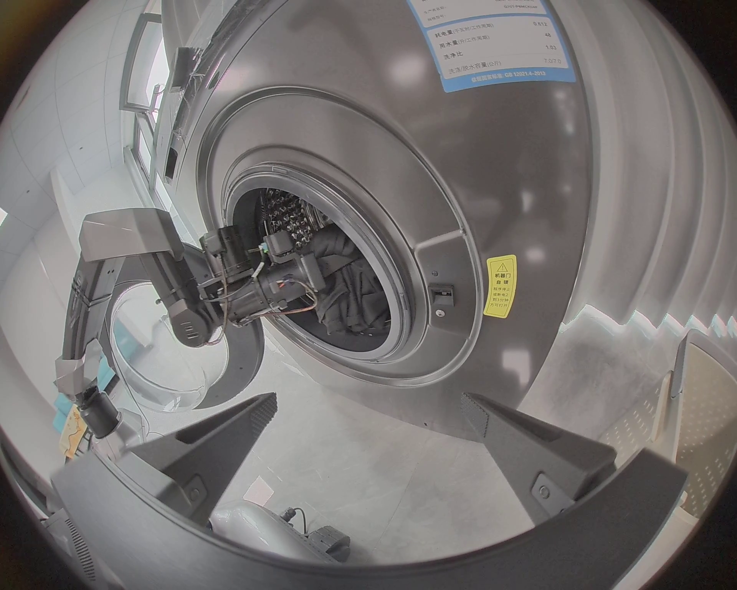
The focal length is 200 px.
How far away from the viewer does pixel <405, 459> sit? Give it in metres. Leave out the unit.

0.409

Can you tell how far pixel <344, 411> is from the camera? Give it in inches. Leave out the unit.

22.6

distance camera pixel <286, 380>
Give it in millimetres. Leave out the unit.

754

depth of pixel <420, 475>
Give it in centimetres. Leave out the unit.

36.7

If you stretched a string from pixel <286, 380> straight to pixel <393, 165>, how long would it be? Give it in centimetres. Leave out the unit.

85.6

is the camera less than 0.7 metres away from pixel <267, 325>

yes

